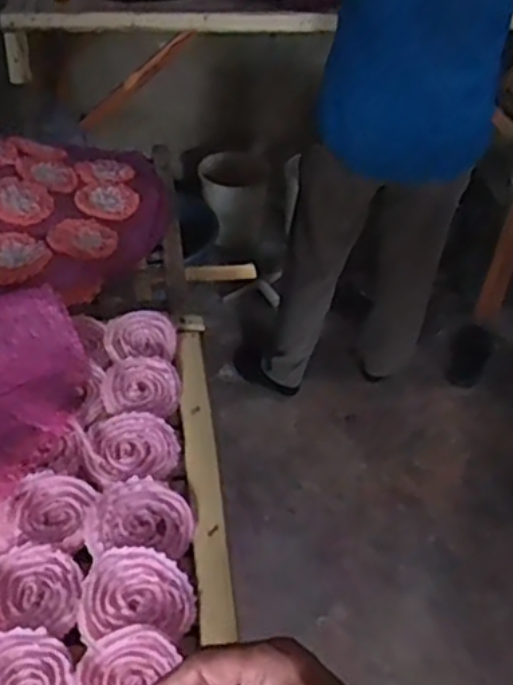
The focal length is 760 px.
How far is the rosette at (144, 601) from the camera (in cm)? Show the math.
Endpoints: (79, 599), (196, 598)
Real span ≈ 8.4 cm
Span in pixels = √((196 - 79)² + (599 - 598)²) = 117 px
Distance = focal length × real span / span in pixels = 760 × 8.4 / 117 = 54.6 cm
